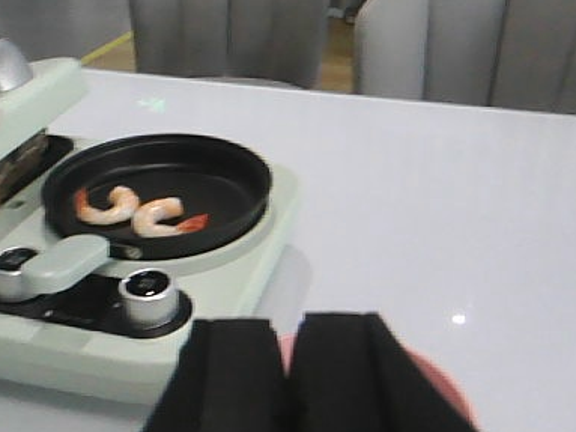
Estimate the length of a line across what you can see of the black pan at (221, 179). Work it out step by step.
Real size ≈ 15.8 cm
Opposite edges: (42, 197), (266, 197)
Size in pixels = 266 - 42 = 224 px
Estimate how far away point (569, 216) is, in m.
0.657
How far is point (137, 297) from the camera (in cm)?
41.2
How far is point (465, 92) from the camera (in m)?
1.334
